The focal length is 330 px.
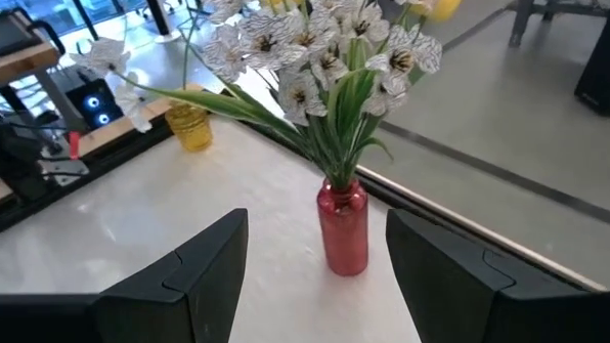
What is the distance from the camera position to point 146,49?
3692mm

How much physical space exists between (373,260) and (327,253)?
0.061 m

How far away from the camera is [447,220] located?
42.4 cm

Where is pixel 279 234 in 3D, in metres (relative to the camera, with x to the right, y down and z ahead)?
(-0.035, 0.087, 0.455)

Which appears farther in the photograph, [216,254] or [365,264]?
[365,264]

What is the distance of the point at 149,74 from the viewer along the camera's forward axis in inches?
123.86

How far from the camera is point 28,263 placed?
0.475 m

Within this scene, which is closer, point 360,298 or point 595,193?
point 360,298

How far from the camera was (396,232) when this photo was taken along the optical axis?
0.100 m

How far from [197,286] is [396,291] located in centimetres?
35.6

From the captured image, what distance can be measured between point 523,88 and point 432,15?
7.828 ft

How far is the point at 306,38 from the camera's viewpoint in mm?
187

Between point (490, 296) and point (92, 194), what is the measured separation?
660mm

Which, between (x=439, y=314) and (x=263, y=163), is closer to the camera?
(x=439, y=314)

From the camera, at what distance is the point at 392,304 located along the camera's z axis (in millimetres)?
364

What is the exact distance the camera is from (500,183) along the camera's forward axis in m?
1.588

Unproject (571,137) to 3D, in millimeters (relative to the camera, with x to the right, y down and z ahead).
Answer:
(1392, -176, 1756)

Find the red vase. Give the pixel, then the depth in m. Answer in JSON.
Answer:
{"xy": [343, 228], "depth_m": 0.344}
